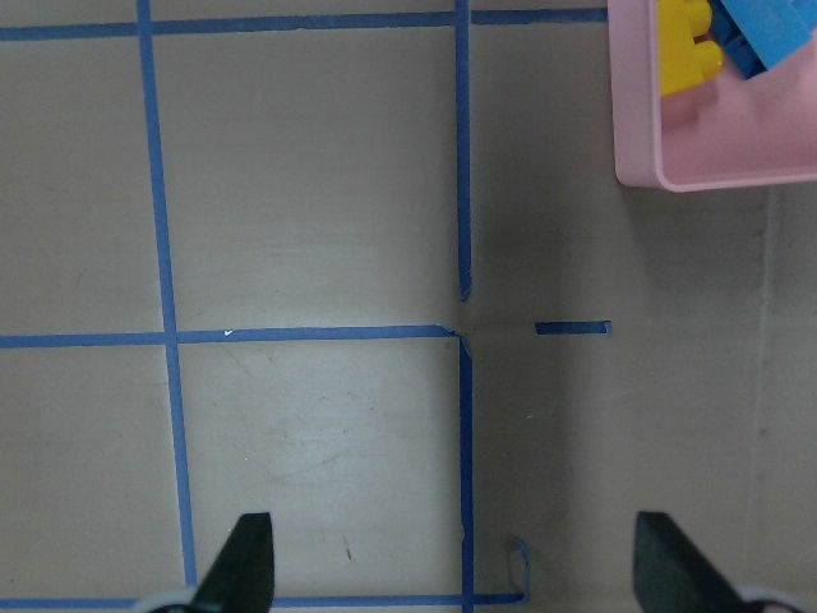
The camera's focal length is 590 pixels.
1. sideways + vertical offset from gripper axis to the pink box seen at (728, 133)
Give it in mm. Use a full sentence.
It's 228 millimetres right and 158 millimetres up in the gripper's frame.
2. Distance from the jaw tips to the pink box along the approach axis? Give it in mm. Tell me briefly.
315 millimetres forward.
